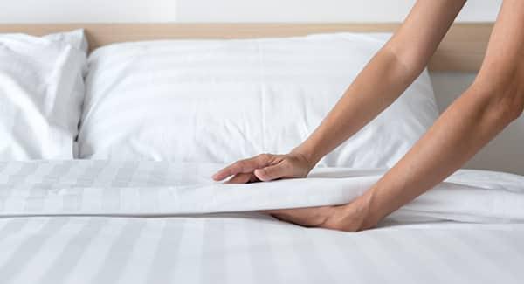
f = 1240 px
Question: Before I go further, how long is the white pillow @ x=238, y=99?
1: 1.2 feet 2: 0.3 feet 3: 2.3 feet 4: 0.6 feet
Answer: 3

